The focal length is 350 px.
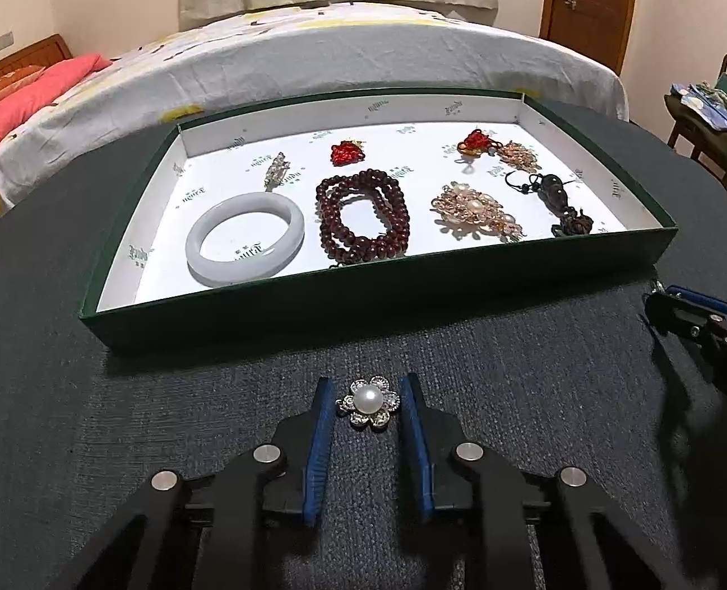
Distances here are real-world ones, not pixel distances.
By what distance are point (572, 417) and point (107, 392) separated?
211mm

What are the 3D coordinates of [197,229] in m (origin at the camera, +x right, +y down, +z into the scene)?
(-0.098, -0.039, 0.184)

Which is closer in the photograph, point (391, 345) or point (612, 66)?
point (391, 345)

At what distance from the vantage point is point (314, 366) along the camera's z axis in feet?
0.45

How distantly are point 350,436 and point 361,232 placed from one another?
0.359 feet

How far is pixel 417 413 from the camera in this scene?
95 mm

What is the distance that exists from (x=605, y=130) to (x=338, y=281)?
479 millimetres

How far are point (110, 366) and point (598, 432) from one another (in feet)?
0.75

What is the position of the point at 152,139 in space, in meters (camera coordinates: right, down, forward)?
(-0.282, -0.209, 0.360)

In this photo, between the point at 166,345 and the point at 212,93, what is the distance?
0.46m

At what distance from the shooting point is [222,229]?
0.19 meters

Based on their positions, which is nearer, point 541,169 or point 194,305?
point 194,305

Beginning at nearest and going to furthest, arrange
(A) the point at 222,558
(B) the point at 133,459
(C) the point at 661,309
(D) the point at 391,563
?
1. (A) the point at 222,558
2. (D) the point at 391,563
3. (B) the point at 133,459
4. (C) the point at 661,309

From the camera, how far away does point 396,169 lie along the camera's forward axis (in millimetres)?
229

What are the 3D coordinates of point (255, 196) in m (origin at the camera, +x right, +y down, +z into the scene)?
(-0.067, -0.061, 0.199)

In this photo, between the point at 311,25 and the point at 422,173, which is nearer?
the point at 422,173

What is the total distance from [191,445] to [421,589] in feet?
0.33

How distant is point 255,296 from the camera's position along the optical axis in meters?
0.12

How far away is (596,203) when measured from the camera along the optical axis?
21.0 centimetres

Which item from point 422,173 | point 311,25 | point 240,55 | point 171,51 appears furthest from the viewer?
point 171,51

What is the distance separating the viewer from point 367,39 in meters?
0.41

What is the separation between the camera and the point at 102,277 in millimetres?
134

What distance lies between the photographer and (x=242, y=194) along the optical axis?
19.9 centimetres
